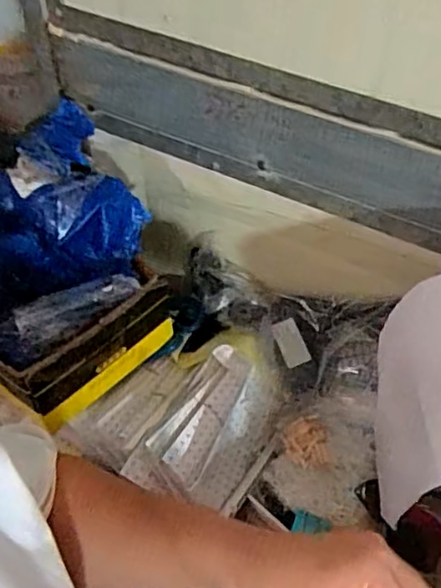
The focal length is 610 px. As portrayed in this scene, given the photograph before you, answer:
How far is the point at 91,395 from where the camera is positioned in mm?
710

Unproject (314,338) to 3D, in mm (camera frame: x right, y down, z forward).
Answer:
(117, 57, 748)

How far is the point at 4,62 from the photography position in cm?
182.1

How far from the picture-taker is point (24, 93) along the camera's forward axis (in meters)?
1.853

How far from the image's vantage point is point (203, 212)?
82.0cm

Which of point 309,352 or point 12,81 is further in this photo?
point 12,81

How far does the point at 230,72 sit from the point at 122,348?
1.049 feet

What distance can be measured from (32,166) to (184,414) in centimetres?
33.9

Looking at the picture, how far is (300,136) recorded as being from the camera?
0.663 metres

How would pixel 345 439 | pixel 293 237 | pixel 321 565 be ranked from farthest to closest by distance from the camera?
1. pixel 293 237
2. pixel 345 439
3. pixel 321 565

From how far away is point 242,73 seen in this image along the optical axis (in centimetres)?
66.7

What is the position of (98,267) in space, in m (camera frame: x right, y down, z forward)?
(-0.146, -0.027, 0.764)

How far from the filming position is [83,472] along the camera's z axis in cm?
43.8

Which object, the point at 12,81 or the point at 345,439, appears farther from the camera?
the point at 12,81

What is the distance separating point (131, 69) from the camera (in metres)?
0.757

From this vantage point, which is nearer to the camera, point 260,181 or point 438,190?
point 438,190

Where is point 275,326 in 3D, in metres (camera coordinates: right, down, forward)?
(0.071, 0.043, 0.777)

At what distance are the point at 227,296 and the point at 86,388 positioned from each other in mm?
226

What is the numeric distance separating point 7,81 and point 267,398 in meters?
1.455

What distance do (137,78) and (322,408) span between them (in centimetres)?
43.7

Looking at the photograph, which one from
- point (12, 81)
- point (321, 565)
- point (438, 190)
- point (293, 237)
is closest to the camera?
point (321, 565)

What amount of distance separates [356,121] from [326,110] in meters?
0.032

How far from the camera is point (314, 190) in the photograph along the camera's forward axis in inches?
27.20
